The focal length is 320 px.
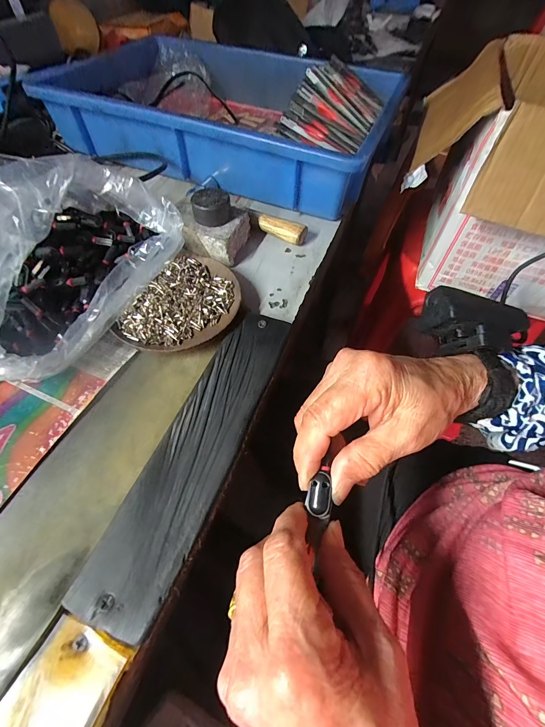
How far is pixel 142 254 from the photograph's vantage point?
29.0 centimetres

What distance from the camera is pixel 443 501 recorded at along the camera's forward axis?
0.961 ft

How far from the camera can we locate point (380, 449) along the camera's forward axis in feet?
0.568

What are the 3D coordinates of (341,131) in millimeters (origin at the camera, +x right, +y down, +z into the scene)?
(87, -291, 396)

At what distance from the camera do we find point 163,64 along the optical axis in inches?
20.51

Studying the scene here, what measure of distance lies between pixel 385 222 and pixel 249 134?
92.7 cm

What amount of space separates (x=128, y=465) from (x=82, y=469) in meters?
0.030

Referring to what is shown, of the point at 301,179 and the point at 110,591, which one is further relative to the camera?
the point at 301,179

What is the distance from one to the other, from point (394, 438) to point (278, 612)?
10.0cm

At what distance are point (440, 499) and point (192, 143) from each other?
1.506ft

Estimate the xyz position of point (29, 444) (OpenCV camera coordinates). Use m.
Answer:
(-0.167, 0.056, 0.217)

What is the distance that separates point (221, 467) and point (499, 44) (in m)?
0.685

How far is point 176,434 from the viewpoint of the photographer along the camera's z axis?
0.709ft

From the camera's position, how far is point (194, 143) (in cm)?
36.0

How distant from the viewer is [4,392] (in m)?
0.241

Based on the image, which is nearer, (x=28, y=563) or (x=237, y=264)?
(x=28, y=563)

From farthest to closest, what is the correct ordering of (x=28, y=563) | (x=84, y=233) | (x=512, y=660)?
1. (x=84, y=233)
2. (x=28, y=563)
3. (x=512, y=660)

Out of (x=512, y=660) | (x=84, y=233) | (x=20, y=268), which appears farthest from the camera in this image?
(x=84, y=233)

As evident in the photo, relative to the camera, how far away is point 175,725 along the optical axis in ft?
1.719

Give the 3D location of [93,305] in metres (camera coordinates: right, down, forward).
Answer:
(-0.142, -0.046, 0.250)

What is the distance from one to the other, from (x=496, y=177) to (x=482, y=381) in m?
0.263

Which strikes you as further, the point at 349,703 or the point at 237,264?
the point at 237,264

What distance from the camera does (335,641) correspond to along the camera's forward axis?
0.371 feet
